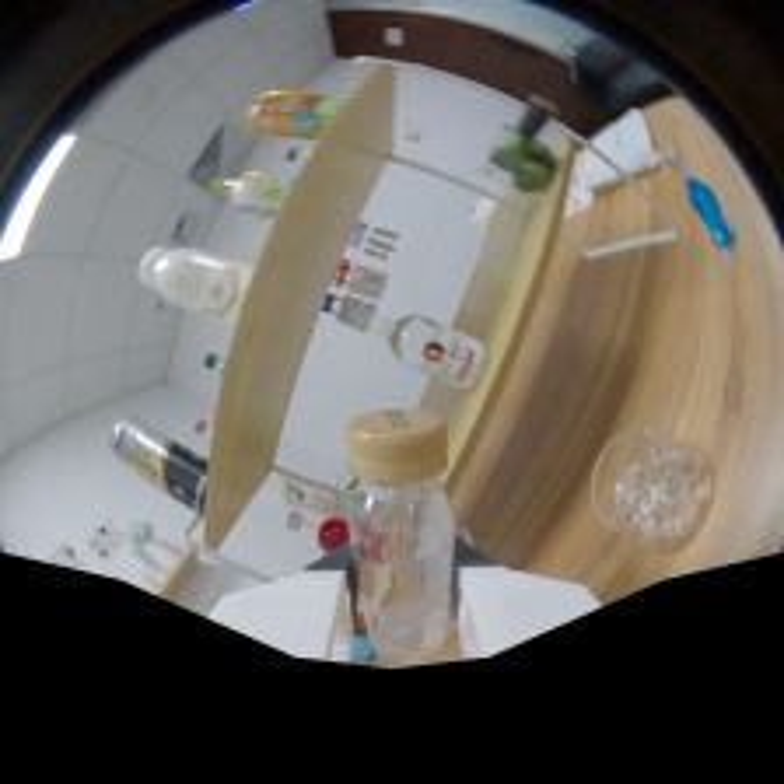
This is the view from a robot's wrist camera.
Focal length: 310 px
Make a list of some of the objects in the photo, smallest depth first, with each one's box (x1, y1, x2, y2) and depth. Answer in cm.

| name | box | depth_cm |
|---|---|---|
| white labelled bottle | [210, 172, 294, 217] | 17.5 |
| white labelled bottle | [140, 245, 256, 326] | 18.7 |
| white labelled bottle | [368, 315, 486, 388] | 20.4 |
| wooden shelf | [206, 66, 396, 550] | 22.0 |
| black beverage can | [108, 416, 206, 514] | 22.2 |
| wooden shelf | [424, 140, 574, 490] | 23.1 |

